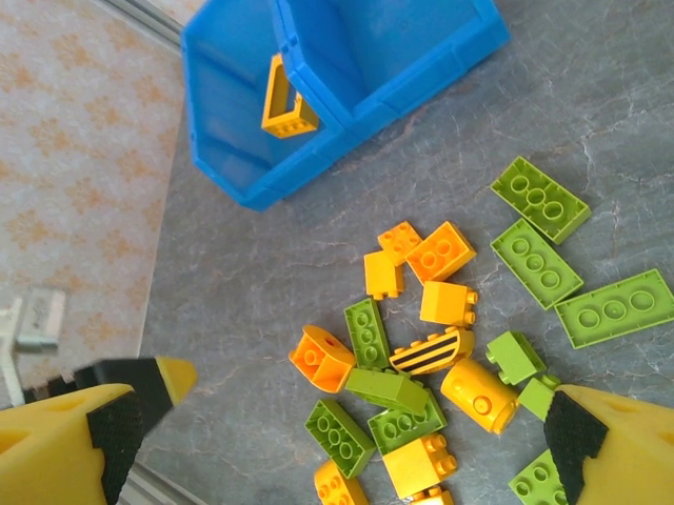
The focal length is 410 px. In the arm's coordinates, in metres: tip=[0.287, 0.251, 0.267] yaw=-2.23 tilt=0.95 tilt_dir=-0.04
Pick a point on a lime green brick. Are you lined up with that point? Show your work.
Lime green brick: pixel (348, 444)
Going straight down, the gripper lands at: (572, 376)
Error right in the picture: about -0.176 m
Error up in the picture: about -0.060 m
Picture right, in the arm's axes = (cos(yaw), sin(yaw)) = (cos(-2.23), sin(-2.23)) = (-0.612, -0.790)
Picture up, in the arm's axes = (-sin(yaw), cos(yaw)) = (0.790, -0.612)
Move = error right * picture right + error up * picture up = -0.176 * (-0.612, -0.790) + (-0.060) * (0.790, -0.612) = (0.060, 0.176) m
Goal = tip + move = (0.287, 0.251) + (0.060, 0.176) = (0.347, 0.427) m
Distance to move = sqrt(0.060^2 + 0.176^2) = 0.186 m
Lined up (within 0.02 m)? 0.186 >= 0.02, so no
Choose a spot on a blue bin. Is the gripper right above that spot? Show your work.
Blue bin: pixel (365, 60)
Going straight down, the gripper lands at: (572, 376)
Error right in the picture: about -0.157 m
Error up in the picture: about 0.330 m
Picture right, in the arm's axes = (cos(yaw), sin(yaw)) = (cos(-2.23), sin(-2.23)) = (-0.612, -0.790)
Picture up, in the arm's axes = (-sin(yaw), cos(yaw)) = (0.790, -0.612)
Move = error right * picture right + error up * picture up = -0.157 * (-0.612, -0.790) + 0.330 * (0.790, -0.612) = (0.357, -0.078) m
Goal = tip + move = (0.287, 0.251) + (0.357, -0.078) = (0.644, 0.173) m
Distance to move = sqrt(0.357^2 + (-0.078)^2) = 0.365 m
Lined up (within 0.02 m)? 0.365 >= 0.02, so no
